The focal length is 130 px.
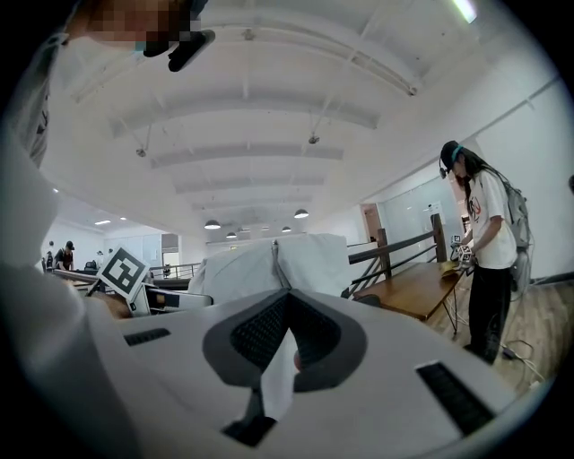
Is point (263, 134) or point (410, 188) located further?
point (410, 188)

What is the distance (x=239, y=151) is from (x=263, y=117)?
1.12 meters

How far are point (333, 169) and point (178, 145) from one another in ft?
14.76

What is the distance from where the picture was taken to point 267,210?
635.9 cm

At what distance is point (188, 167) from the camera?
10.017 feet

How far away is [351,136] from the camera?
287.4 cm

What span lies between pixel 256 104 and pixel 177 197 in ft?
13.68

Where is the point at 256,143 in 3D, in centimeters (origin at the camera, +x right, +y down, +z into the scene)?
(-82.1, -195.7, 289.2)

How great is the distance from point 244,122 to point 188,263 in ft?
19.26

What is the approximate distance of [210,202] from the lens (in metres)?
4.86

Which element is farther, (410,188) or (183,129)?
(410,188)

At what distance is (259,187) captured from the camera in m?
4.63

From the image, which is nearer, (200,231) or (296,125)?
(296,125)

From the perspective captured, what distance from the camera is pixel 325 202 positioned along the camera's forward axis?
5340mm

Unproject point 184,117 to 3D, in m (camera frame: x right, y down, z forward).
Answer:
(-1.942, -1.979, 1.692)

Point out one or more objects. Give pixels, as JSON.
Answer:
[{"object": "wooden table", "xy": [417, 291]}, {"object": "garment", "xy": [309, 259]}, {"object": "standing person", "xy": [484, 242]}]

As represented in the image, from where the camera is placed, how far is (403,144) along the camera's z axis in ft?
6.35

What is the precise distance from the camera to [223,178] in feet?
12.96
